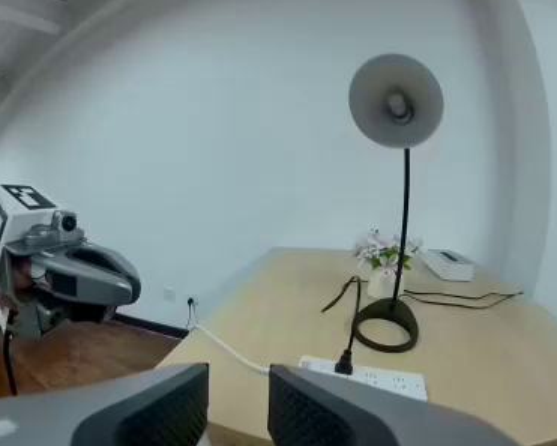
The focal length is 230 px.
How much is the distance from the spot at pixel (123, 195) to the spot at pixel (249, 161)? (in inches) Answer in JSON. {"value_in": 35.1}
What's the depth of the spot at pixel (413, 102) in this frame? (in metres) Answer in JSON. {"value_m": 0.342}
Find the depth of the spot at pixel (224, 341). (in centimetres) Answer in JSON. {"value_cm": 39.7}
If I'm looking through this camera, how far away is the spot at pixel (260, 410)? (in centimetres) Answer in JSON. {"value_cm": 23.9}
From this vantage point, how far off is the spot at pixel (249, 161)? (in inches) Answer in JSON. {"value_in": 42.8}
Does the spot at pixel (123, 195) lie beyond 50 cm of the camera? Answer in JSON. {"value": true}
